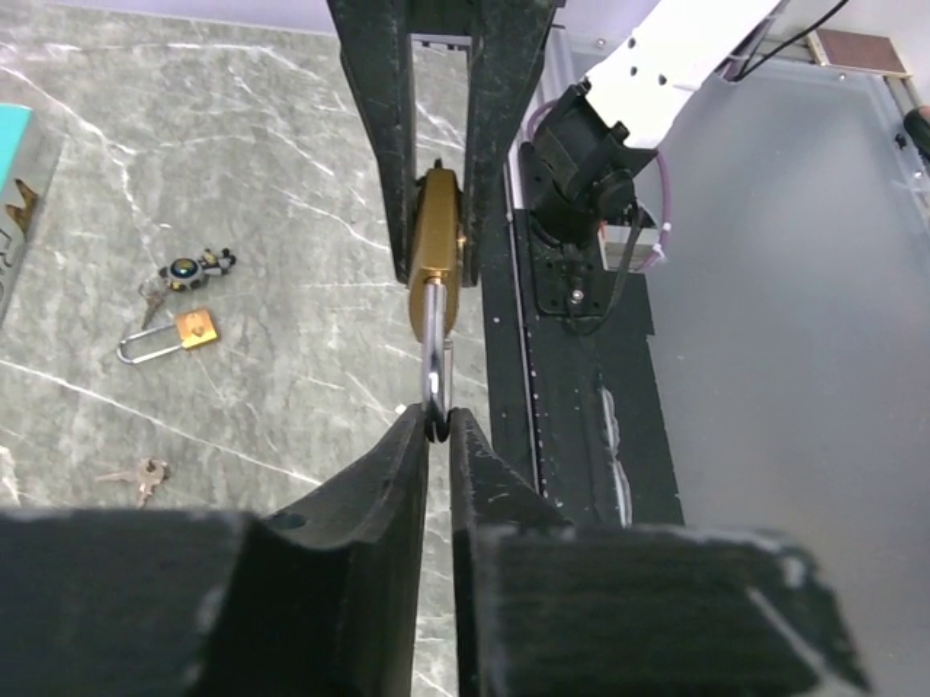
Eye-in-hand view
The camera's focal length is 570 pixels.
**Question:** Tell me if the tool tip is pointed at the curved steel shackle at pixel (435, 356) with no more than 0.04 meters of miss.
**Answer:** yes

